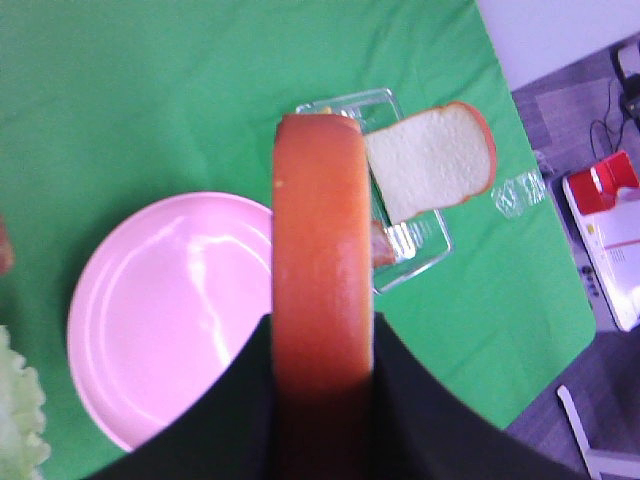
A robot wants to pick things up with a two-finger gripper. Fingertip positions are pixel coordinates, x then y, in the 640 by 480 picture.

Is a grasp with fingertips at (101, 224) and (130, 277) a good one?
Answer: Yes

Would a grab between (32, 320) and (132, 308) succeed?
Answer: Yes

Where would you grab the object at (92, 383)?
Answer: [[70, 264], [124, 284]]

